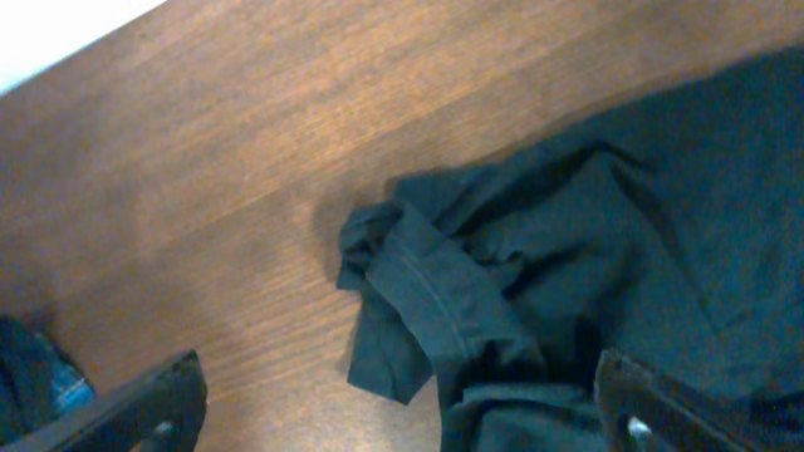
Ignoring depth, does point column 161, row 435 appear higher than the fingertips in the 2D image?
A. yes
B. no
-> B.
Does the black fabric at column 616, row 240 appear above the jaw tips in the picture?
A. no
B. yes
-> B.
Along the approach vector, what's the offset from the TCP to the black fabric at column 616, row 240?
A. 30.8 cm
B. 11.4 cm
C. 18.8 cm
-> B.
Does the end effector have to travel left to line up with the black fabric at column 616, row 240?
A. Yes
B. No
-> B.
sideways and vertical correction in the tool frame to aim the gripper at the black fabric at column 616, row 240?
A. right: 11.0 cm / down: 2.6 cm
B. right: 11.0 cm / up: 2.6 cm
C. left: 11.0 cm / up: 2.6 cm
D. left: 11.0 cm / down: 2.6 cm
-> A.
